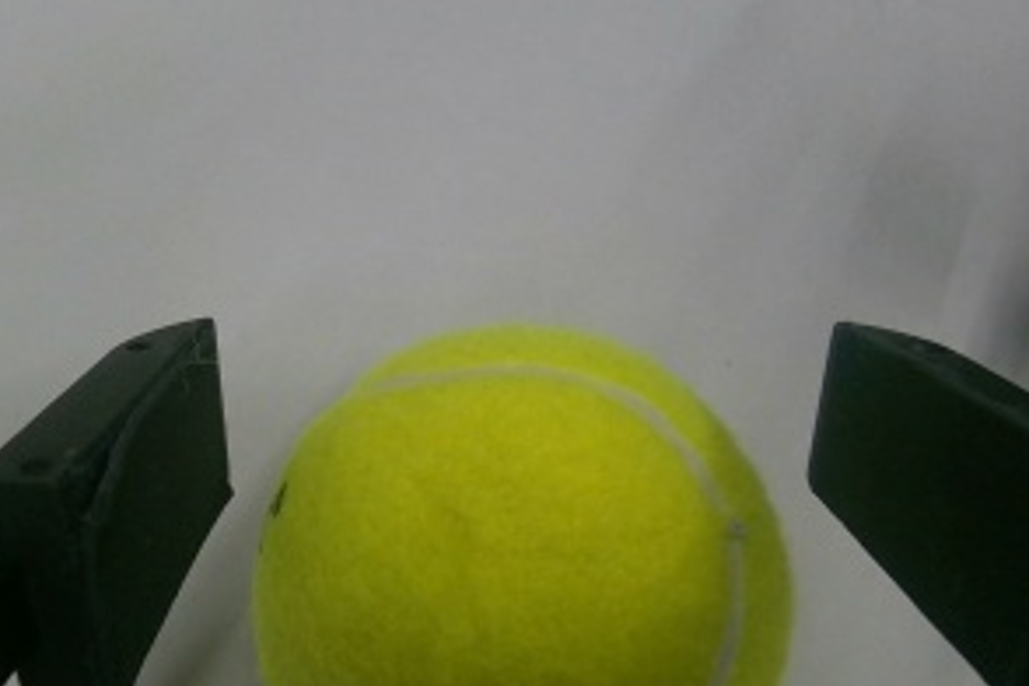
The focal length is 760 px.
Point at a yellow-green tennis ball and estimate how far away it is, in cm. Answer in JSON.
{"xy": [526, 586], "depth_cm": 6.7}
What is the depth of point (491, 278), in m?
0.16
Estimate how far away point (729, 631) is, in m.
0.07
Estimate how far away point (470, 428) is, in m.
0.07
